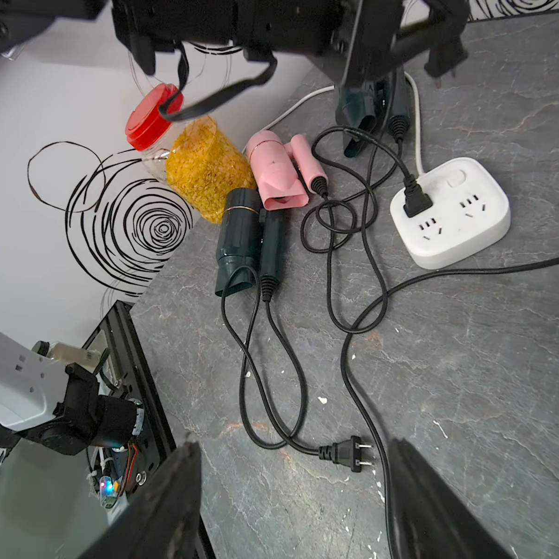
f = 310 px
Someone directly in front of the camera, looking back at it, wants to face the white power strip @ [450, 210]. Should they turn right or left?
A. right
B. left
B.
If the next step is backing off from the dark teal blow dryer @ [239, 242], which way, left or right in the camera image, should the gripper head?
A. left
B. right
B.
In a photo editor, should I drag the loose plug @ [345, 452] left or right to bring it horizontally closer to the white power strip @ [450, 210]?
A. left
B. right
B.
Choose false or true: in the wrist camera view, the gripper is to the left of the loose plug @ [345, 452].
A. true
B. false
A.
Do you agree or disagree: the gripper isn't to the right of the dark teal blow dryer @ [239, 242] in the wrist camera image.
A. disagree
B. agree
A.
